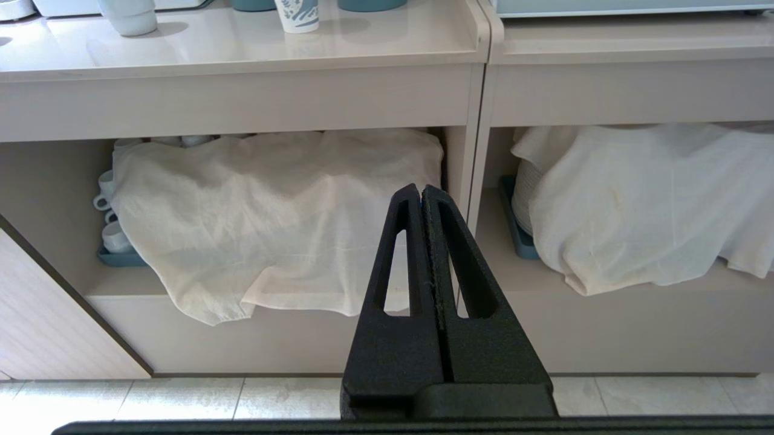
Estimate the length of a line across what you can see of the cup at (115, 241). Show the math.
True span ≈ 7.0 cm
Opposite edges: (106, 225), (122, 252)
Span in pixels = √((122 − 106)² + (252 − 225)²) = 31 px
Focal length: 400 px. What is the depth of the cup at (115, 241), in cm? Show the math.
Depth = focal length × true span / span in pixels = 400 × 7.0 / 31 = 90.3 cm
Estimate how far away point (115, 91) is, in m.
0.53
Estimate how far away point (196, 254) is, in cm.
84.6
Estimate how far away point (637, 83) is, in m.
0.50
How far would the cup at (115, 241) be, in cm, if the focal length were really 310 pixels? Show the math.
Depth = focal length × true span / span in pixels = 310 × 7.0 / 31 = 70.0 cm
